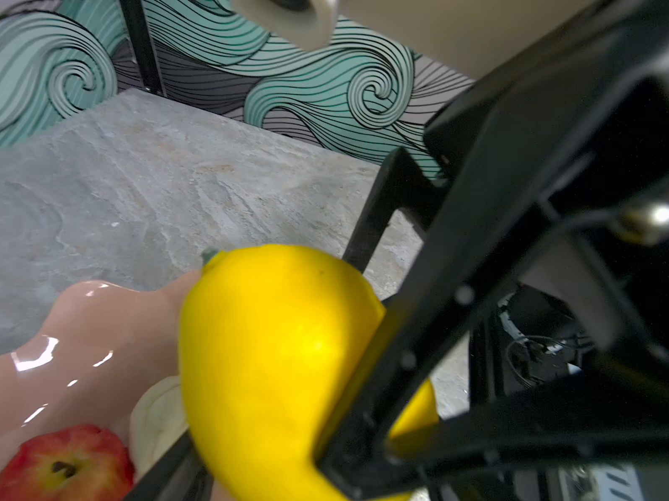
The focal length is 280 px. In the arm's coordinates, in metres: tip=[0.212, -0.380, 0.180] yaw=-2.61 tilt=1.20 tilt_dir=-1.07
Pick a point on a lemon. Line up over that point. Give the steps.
Lemon: pixel (284, 312)
Where the gripper would land: (313, 422)
Offset right in the image ≈ -0.009 m
Offset up in the image ≈ 0.008 m
Image right, in the arm's axes = (cos(yaw), sin(yaw)) = (cos(-2.61), sin(-2.61)) = (-0.862, -0.507)
Image up, in the arm's axes = (-sin(yaw), cos(yaw)) = (0.507, -0.862)
Move = offset right * image right + offset up * image up = -0.009 * (-0.862, -0.507) + 0.008 * (0.507, -0.862) = (0.012, -0.002) m
Goal = tip + move = (0.212, -0.380) + (0.012, -0.002) = (0.224, -0.382) m
Distance to move = sqrt(0.012^2 + (-0.002)^2) = 0.012 m
Lined up already (within 0.02 m)? 0.012 < 0.02, so yes
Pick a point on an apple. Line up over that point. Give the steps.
Apple: pixel (71, 466)
Where the gripper would land: (313, 422)
Offset right in the image ≈ -0.129 m
Offset up in the image ≈ 0.002 m
Image right, in the arm's axes = (cos(yaw), sin(yaw)) = (cos(-2.61), sin(-2.61)) = (-0.862, -0.507)
Image up, in the arm's axes = (-sin(yaw), cos(yaw)) = (0.507, -0.862)
Move = offset right * image right + offset up * image up = -0.129 * (-0.862, -0.507) + 0.002 * (0.507, -0.862) = (0.112, 0.064) m
Goal = tip + move = (0.212, -0.380) + (0.112, 0.064) = (0.324, -0.316) m
Distance to move = sqrt(0.112^2 + 0.064^2) = 0.129 m
Lined up already (within 0.02 m)? 0.129 >= 0.02, so no
